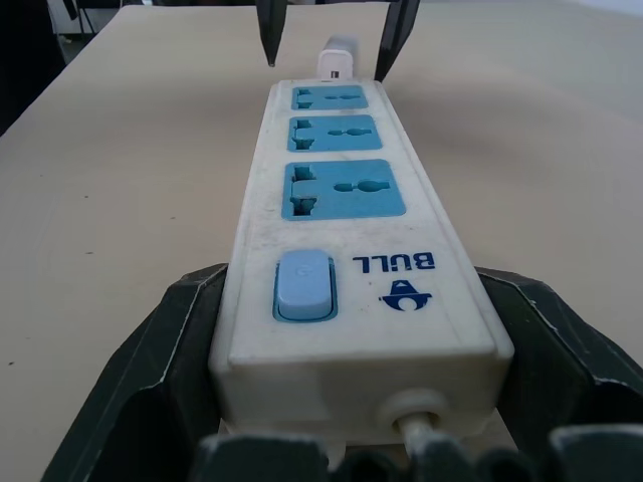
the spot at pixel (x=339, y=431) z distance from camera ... 77mm
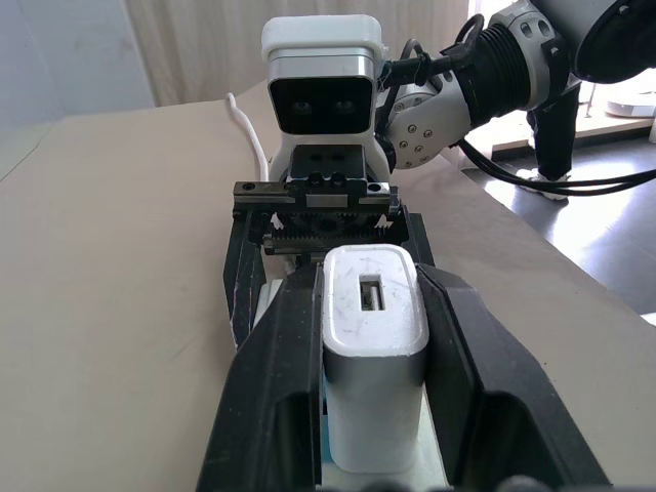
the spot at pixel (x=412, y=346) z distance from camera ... 78mm
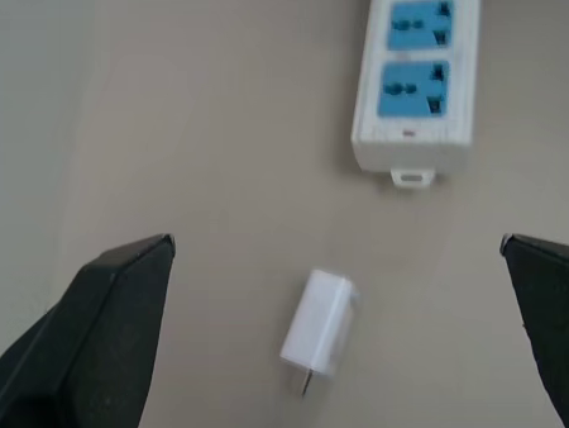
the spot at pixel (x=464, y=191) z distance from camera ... 272mm
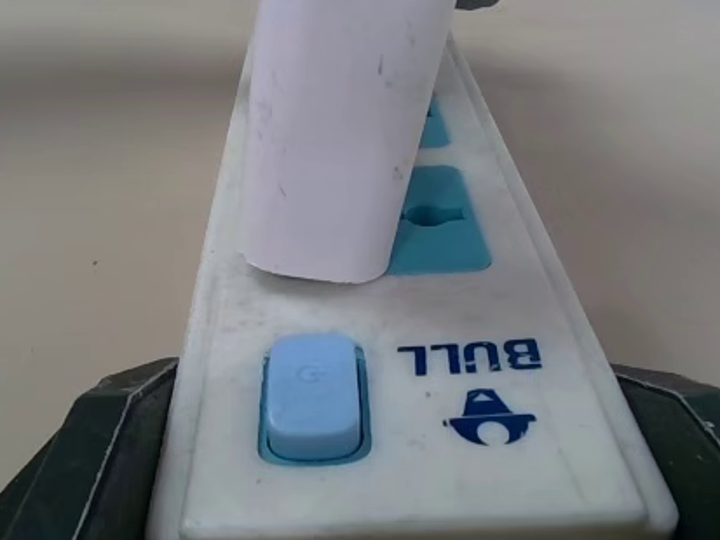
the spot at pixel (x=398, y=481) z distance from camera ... 70mm
